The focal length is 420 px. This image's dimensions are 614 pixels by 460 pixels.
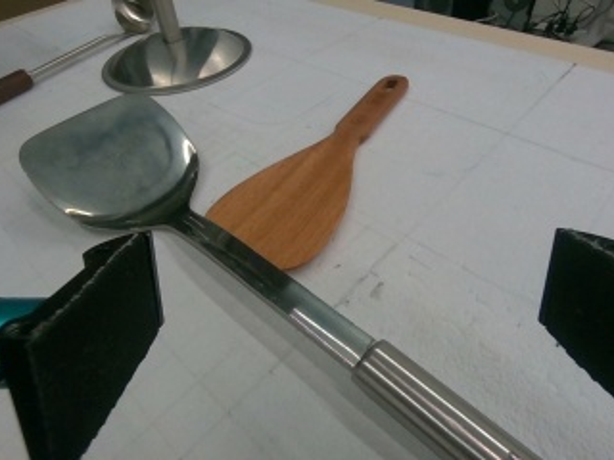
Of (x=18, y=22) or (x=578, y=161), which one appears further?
(x=18, y=22)

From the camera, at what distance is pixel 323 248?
21.7 centimetres

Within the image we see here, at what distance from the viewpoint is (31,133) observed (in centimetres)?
33.8

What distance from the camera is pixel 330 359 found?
0.599 feet

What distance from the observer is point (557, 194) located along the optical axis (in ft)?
0.793

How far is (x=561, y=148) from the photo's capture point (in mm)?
271

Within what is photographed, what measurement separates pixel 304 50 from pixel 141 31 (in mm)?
204

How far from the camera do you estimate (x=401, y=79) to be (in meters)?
0.332

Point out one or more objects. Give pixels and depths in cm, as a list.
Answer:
- handle [283,296]: 19.3 cm

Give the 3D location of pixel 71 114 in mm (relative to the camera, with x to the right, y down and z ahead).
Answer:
(-201, -99, 353)

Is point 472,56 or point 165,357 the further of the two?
point 472,56

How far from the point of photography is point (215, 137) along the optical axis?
0.312m

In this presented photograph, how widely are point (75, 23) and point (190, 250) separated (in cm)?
44.4

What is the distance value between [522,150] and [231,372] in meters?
0.228

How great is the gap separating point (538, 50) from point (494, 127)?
0.142 m

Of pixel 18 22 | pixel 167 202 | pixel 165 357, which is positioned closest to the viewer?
pixel 165 357

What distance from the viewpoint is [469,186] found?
0.829ft

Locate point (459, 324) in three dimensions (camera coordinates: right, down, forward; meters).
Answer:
(0.069, 0.043, 0.189)
